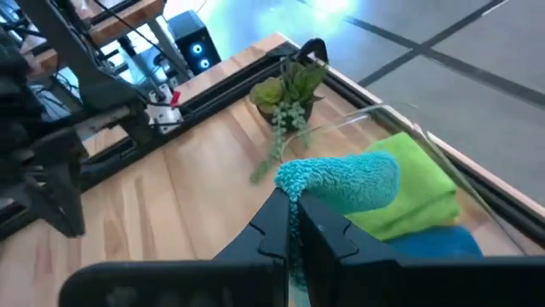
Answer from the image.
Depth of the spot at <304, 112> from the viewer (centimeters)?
Roughly 45 cm
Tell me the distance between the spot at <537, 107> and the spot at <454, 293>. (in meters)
Roughly 1.84 m
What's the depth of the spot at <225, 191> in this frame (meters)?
Roughly 0.47 m
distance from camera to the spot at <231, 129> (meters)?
Roughly 0.56 m
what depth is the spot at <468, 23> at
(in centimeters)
Roughly 185 cm
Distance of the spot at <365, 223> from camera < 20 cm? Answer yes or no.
No
